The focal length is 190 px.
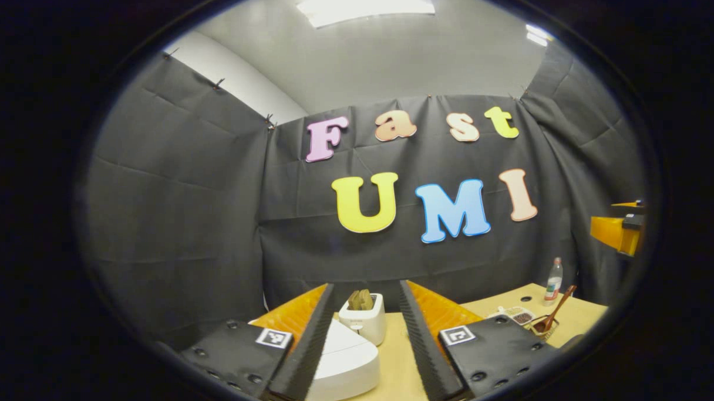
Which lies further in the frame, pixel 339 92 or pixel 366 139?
pixel 339 92

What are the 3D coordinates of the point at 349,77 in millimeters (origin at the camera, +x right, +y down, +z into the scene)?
(-136, -2201, 2355)

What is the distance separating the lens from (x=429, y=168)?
35.33 inches

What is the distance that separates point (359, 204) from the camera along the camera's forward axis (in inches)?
37.99

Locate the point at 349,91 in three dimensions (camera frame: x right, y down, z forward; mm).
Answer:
(-152, -2096, 2680)

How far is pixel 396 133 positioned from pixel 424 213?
547mm

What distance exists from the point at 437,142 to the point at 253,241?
127.5cm

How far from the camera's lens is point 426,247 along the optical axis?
80.4cm

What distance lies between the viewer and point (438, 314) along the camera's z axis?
0.08 metres

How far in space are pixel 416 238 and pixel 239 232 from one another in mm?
981

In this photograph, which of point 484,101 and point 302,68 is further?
point 302,68

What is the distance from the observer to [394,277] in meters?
0.82

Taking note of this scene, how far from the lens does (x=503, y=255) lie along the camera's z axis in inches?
24.80

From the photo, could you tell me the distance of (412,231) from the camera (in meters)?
0.85

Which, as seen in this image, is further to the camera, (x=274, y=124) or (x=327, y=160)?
(x=274, y=124)

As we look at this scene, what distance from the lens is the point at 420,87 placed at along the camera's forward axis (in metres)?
2.27

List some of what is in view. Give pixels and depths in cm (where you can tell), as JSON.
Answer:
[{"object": "chopstick holder", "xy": [542, 328]}, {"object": "wooden table", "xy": [398, 370]}, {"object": "plastic bottle", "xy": [553, 281]}, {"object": "white rice cooker", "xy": [342, 363]}, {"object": "white toaster", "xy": [365, 319], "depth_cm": 46.7}]

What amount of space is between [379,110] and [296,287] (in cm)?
135.0
